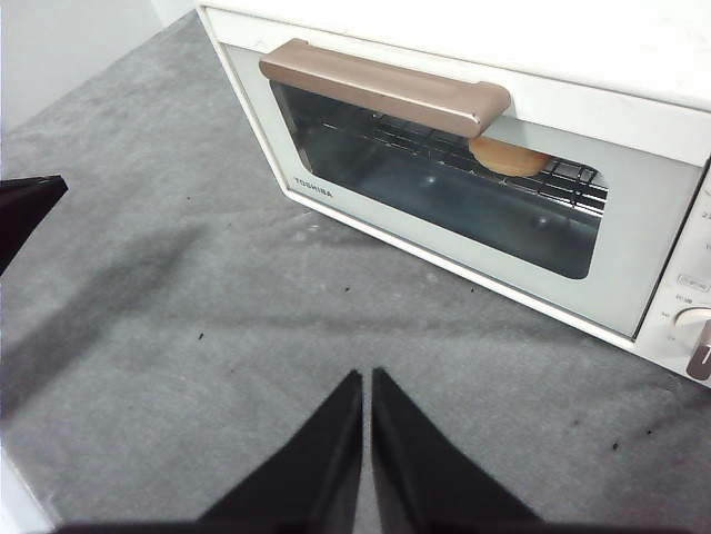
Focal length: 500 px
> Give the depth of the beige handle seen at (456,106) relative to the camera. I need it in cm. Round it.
about 21 cm
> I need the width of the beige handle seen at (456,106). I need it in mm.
about 24 mm
